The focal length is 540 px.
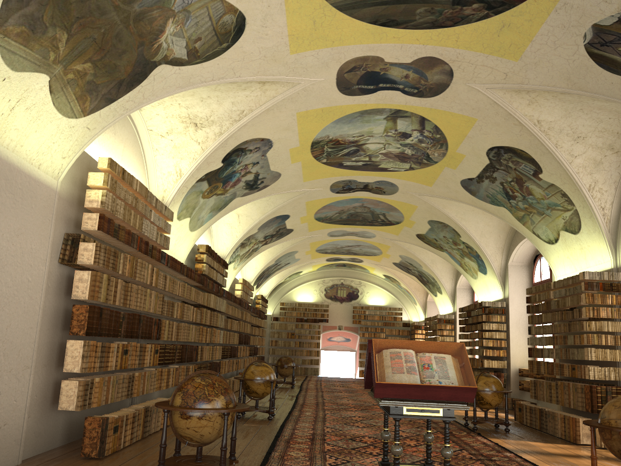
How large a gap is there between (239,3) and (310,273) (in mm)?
30579

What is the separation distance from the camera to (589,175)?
12.4 m

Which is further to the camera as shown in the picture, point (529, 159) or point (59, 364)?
point (529, 159)

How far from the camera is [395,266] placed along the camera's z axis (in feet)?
106

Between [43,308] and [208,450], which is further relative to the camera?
[208,450]

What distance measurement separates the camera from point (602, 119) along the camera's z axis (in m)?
11.2

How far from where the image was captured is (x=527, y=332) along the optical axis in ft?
65.0

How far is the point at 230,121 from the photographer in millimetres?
12072

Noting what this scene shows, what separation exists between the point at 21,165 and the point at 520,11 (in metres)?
7.95

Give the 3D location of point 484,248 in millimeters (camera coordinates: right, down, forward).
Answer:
(6539, 177, 20235)

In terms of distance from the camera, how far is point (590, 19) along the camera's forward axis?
27.3 feet

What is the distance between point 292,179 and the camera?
17.2 meters

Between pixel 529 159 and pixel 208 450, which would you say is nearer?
pixel 208 450

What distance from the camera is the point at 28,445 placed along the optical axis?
8.01m

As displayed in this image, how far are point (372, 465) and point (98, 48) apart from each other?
7.46 m

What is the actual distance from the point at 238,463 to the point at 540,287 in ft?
33.3

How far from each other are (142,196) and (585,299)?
9.96 metres

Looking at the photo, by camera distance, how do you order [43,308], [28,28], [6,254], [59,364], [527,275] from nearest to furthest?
[28,28], [6,254], [43,308], [59,364], [527,275]

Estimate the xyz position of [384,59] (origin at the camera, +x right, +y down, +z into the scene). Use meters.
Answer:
(1.46, -3.65, 10.68)

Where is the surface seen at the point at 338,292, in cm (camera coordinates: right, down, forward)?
(200, 342, 3804)

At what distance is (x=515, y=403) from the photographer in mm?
15424

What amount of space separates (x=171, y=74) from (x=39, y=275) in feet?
12.8

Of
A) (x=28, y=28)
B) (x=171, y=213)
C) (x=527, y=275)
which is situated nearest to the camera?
(x=28, y=28)
